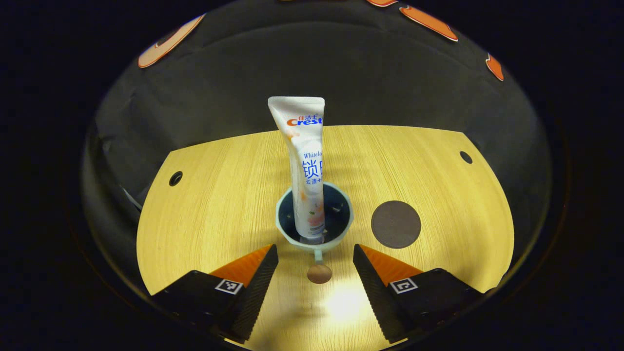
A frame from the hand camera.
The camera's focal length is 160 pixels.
So how far away from us is the surface at (205, 257) in this picture (inches)?
Answer:
8.3
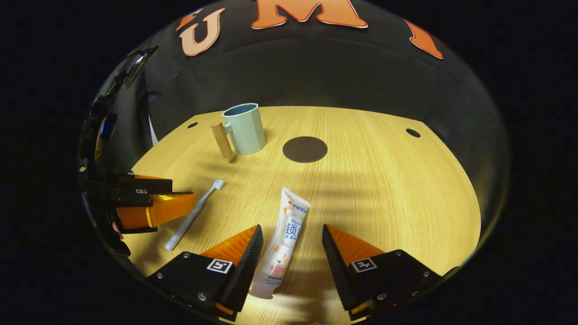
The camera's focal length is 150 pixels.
So how far away from us is the surface at (343, 70) in this picture (inches)?
Answer:
12.9
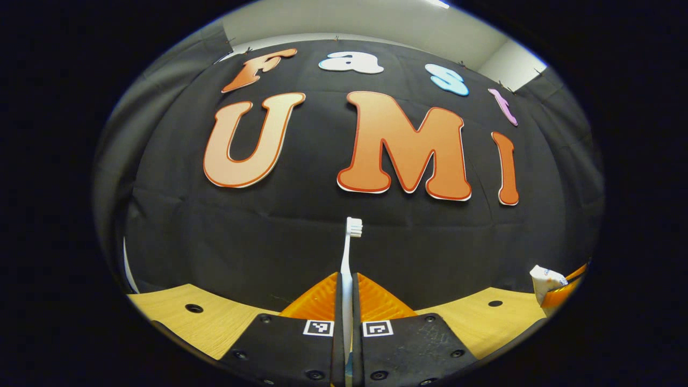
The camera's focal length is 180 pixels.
So how far away from us is the surface at (369, 235) in this picture (inches)?
Answer:
14.6
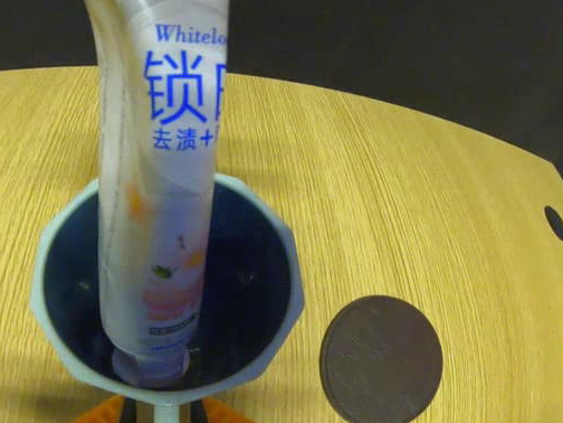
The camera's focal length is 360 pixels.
So how far away from us is the surface at (28, 77) in this picture (inches)?
Answer:
11.1
